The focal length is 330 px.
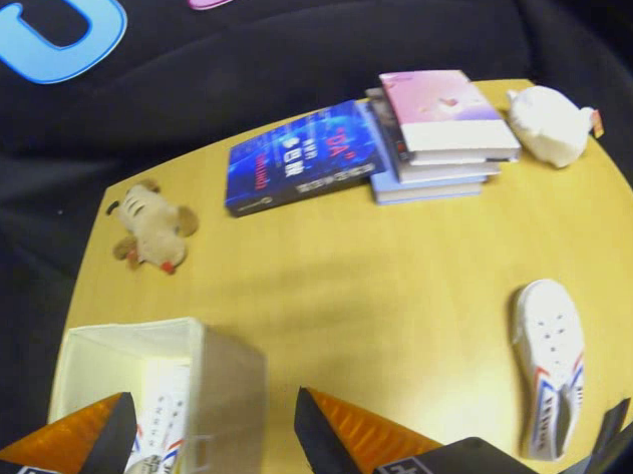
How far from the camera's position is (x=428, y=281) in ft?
1.299

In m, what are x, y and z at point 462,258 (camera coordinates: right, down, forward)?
(0.194, 0.025, 0.400)

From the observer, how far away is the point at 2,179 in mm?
631

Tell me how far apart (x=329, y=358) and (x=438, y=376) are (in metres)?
0.136

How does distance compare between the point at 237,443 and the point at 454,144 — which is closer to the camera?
the point at 237,443

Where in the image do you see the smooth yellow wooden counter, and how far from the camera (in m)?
(366,286), 0.415 m

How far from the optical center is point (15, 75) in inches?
16.49

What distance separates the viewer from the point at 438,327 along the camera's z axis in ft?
1.180

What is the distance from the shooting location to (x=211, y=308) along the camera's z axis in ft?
1.479

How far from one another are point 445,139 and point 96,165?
0.864 meters

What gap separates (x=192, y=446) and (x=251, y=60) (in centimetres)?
72.9

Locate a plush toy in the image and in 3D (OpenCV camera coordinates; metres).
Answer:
(153,227), at (-0.272, -0.022, 0.508)

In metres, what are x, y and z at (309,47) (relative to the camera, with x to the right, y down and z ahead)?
(0.023, -0.448, 0.581)

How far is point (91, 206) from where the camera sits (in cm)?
86.8

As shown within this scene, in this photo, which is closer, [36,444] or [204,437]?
[36,444]

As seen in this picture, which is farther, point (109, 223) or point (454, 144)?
point (109, 223)

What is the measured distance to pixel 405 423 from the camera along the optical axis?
301 millimetres

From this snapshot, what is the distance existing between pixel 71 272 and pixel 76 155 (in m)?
0.441

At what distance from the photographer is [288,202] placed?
527 mm

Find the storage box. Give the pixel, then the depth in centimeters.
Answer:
[221,416], 24.1 centimeters
